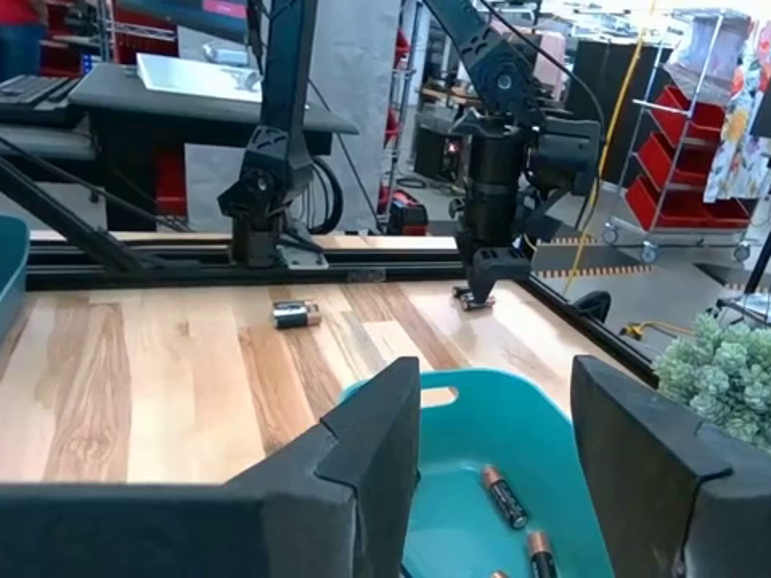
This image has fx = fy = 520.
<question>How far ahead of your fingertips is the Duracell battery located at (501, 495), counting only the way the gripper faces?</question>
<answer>19.4 centimetres</answer>
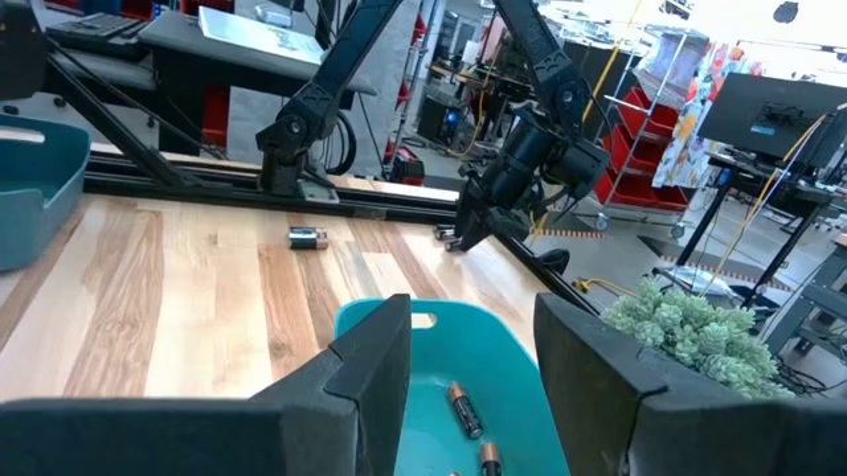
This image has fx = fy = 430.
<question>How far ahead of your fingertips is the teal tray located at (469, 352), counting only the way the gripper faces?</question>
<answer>22.4 centimetres</answer>
